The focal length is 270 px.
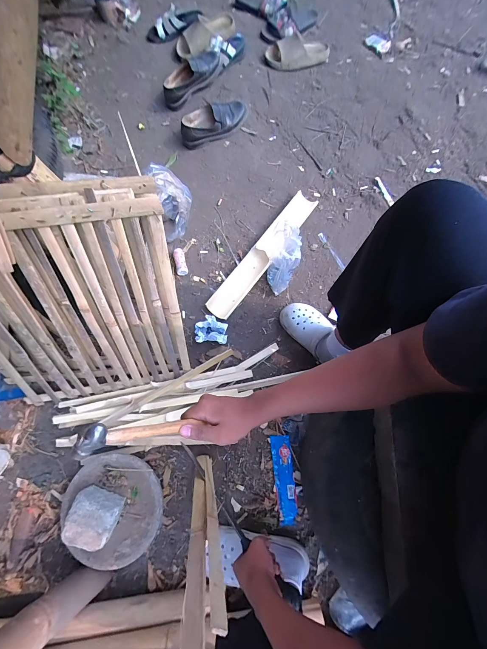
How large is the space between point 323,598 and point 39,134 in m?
1.497

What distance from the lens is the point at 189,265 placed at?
0.915 m

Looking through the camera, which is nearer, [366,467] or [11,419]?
[366,467]

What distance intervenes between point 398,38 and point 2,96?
159.5cm

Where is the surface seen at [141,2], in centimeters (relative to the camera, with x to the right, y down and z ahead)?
(-44.7, -141.3, 119.8)

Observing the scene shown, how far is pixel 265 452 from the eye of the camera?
745mm

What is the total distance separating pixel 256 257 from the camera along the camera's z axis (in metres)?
0.886

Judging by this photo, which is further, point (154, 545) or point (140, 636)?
point (154, 545)

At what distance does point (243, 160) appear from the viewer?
101.6 cm

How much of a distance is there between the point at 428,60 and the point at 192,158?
110.1 cm

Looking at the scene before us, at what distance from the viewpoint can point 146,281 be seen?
1.956 ft

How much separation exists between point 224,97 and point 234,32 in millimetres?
232

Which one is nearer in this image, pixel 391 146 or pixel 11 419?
pixel 11 419

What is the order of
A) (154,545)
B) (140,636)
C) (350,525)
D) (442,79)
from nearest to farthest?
(350,525), (140,636), (154,545), (442,79)

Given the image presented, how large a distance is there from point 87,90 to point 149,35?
33.4cm

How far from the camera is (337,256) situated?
911 mm

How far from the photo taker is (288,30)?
1.067m

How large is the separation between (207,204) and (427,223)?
0.742 meters

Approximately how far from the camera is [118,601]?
0.611 metres

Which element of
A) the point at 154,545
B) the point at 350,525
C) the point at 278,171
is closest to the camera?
the point at 350,525

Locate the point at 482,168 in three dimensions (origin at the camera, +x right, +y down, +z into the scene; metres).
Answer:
(0.863, -0.562, 0.979)

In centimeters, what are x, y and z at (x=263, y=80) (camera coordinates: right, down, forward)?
(7.6, -94.9, 105.9)

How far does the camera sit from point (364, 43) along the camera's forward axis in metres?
1.133
